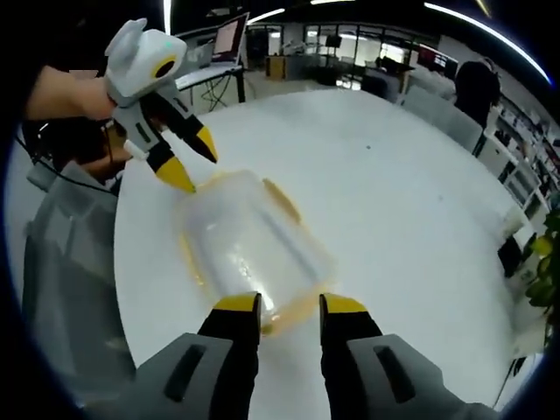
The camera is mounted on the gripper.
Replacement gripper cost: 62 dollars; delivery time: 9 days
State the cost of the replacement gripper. The replacement gripper costs 62 dollars.
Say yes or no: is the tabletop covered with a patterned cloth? No, the tabletop is plain and white.
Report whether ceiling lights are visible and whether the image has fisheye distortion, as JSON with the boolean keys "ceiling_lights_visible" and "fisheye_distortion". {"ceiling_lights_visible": true, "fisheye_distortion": true}
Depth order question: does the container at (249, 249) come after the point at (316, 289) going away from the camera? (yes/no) Yes
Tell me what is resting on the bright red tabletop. The tabletop is white rather than red, and a translucent container with yellowish edges is on it.
